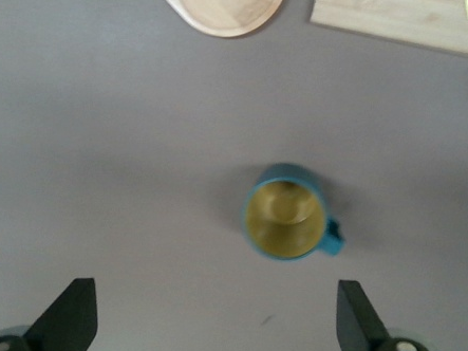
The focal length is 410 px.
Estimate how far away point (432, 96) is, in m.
0.44
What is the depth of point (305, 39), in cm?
45.7
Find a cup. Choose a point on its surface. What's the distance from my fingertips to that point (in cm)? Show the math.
Where the fingertips would meet: pixel (216, 303), depth ~ 16.4 cm
Cup: pixel (288, 223), depth ~ 48.0 cm
Ahead = object depth - fingertip depth = 48.0 - 16.4 = 31.6 cm
Right of the fingertips ~ 6.5 cm
Down from the fingertips ~ 2.6 cm
Distance = sqrt(ahead**2 + right**2 + down**2) = sqrt(31.6**2 + 6.5**2 + 2.6**2) = 32.4 cm
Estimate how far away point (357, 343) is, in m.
0.12
